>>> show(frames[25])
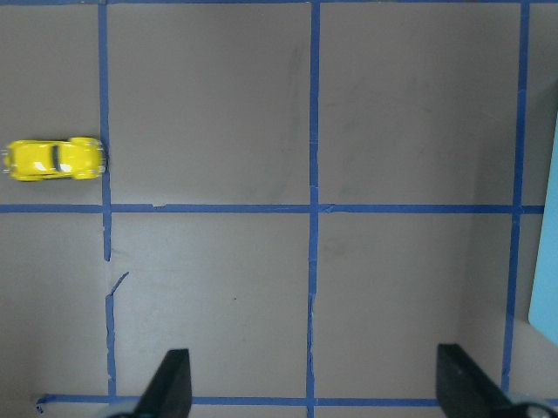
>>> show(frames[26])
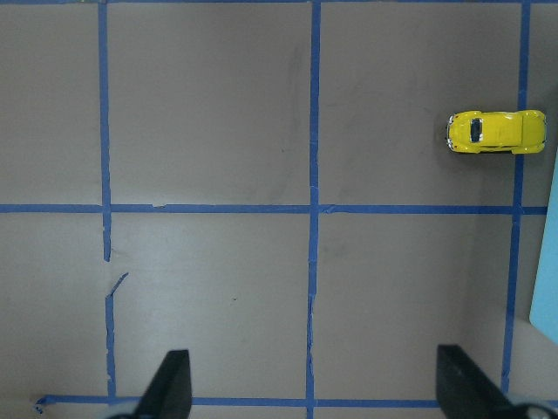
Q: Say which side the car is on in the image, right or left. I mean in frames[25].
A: left
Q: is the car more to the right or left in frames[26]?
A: right
